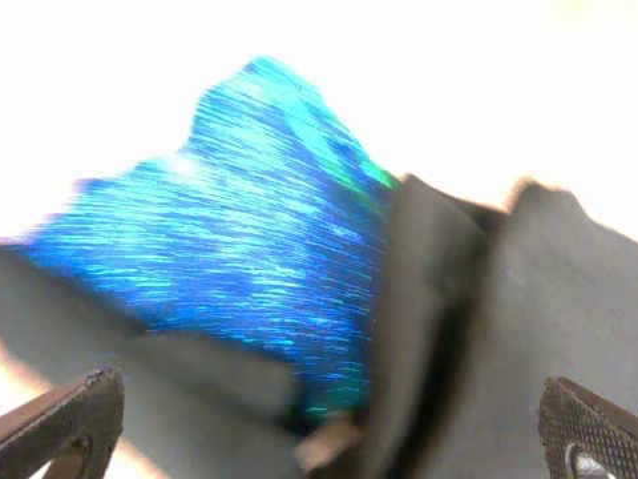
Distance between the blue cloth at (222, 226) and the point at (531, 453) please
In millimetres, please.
234 mm

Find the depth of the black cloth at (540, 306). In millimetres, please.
264 mm

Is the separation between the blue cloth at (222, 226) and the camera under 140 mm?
No

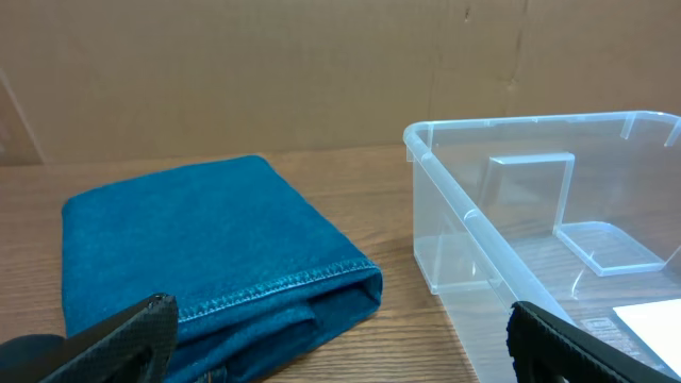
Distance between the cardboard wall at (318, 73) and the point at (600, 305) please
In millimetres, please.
477 mm

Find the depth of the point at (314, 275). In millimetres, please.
255 mm

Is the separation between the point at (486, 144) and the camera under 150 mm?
No

